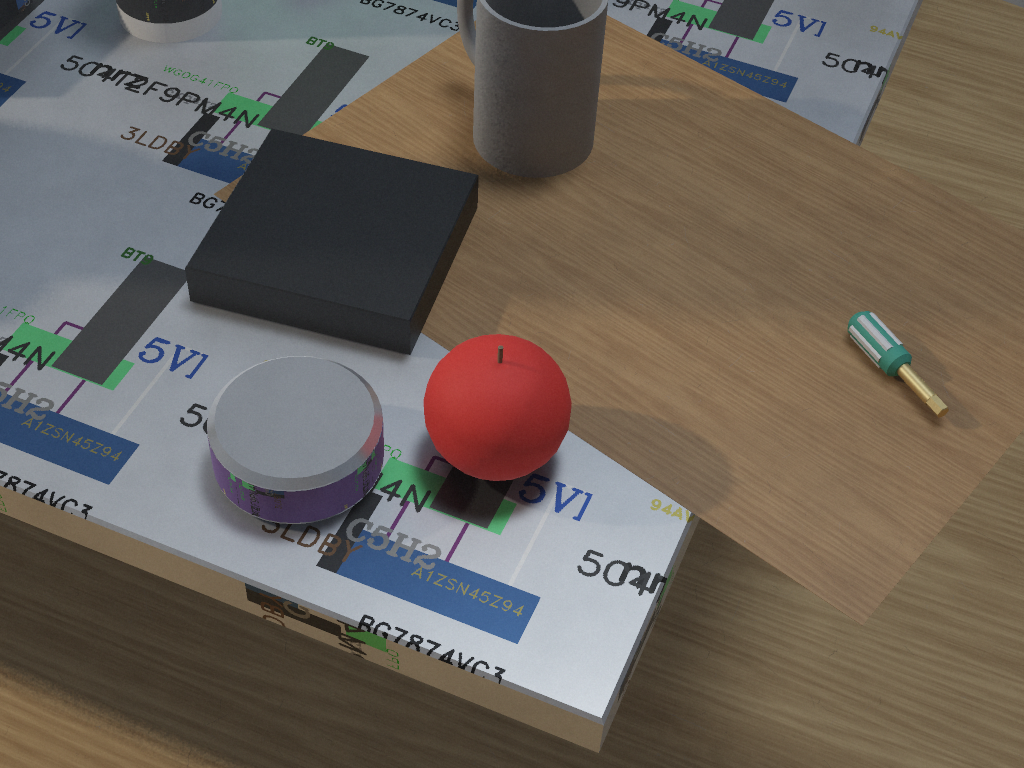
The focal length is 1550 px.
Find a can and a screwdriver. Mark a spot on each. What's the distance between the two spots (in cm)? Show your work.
Can: pixel (296, 439), depth ≈ 73.9 cm
Screwdriver: pixel (891, 356), depth ≈ 81.8 cm
Gap in the image plane ≈ 30.7 cm
Depth gap = 81.8 − 73.9 = 7.9 cm
Total distance = √(gap in the image plane² + depth gap²) = √(30.7² + 7.9²) = 31.7 cm
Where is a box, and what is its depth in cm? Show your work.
Position in the image: (335, 240)
Edges: (221, 210), (450, 266)
Size in pixels = √((450 − 221)² + (266 − 210)²) = 236 px
Physical size ≈ 13.0 cm
Distance from the camera = focal length × physical size ÷ size in pixels = 1550 × 13.0 ÷ 236 = 85.4 cm
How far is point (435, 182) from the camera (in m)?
0.876
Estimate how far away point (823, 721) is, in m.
1.370
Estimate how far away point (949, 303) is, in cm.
86.8
